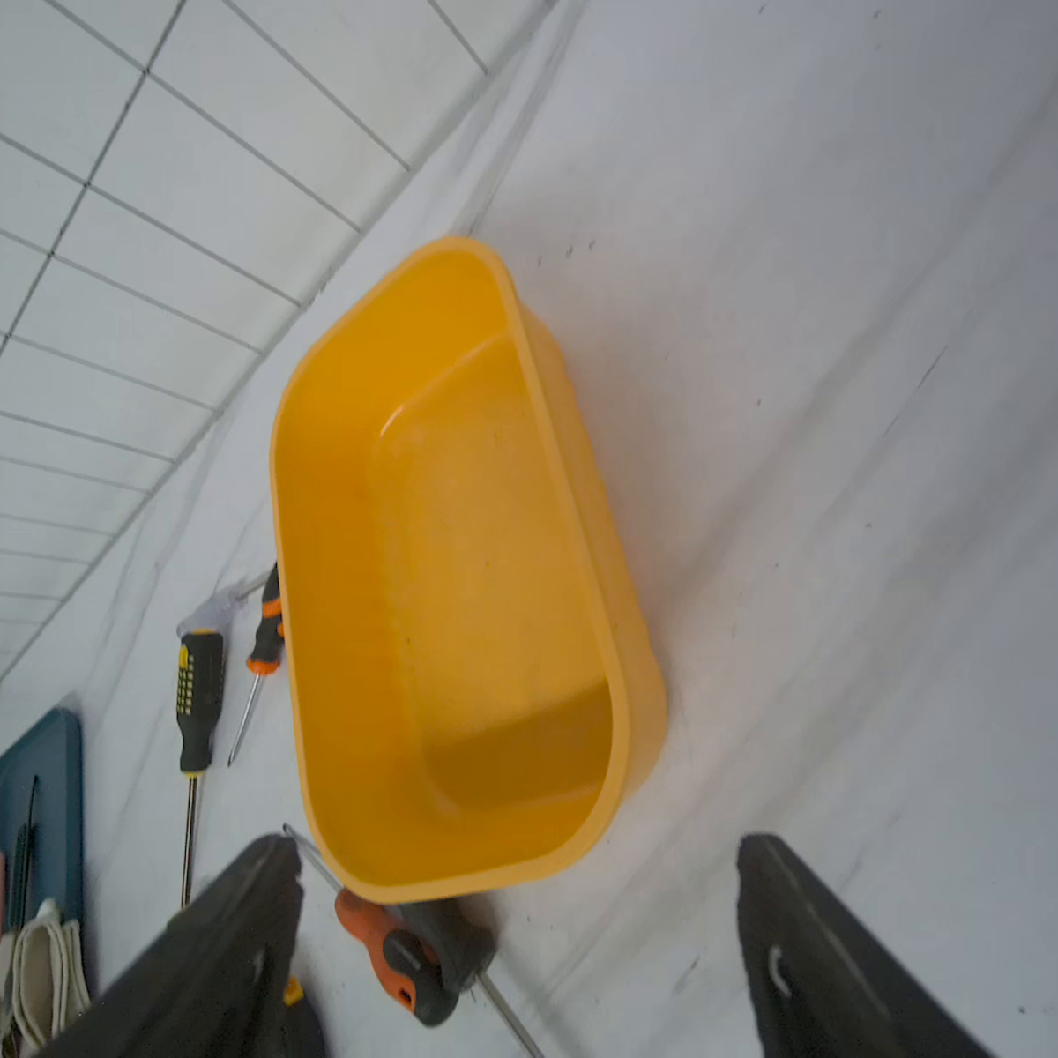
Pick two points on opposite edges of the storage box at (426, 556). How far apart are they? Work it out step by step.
True size ≈ 24.7 cm
Edges: (352, 307), (525, 882)
Size in pixels = √((525 - 352)² + (882 - 307)²) = 600 px
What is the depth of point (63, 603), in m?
0.652
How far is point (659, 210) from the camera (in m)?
0.271
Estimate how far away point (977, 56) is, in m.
0.207
